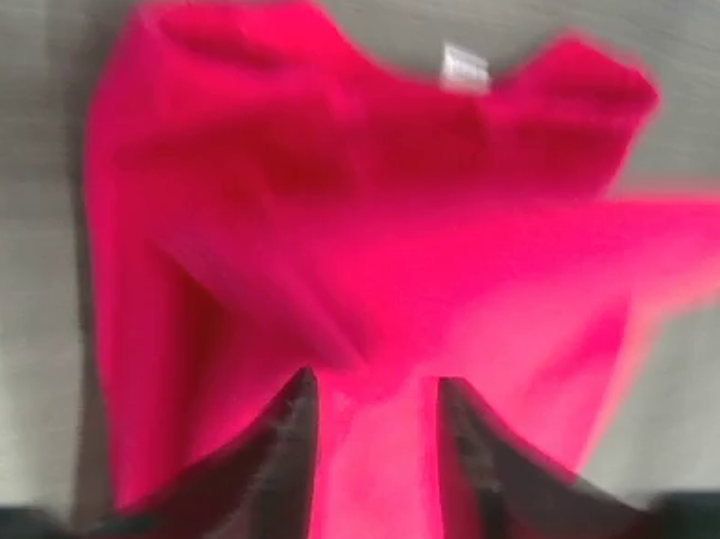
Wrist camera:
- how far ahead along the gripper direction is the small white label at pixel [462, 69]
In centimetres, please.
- 14.9cm.
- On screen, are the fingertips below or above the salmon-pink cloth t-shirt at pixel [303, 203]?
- Below.
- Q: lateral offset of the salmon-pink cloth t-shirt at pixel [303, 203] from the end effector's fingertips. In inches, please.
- Left by 1.0in.
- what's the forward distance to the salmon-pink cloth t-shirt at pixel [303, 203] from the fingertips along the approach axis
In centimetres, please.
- 8.5cm.
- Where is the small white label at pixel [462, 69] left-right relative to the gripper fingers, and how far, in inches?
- Right by 1.1in.
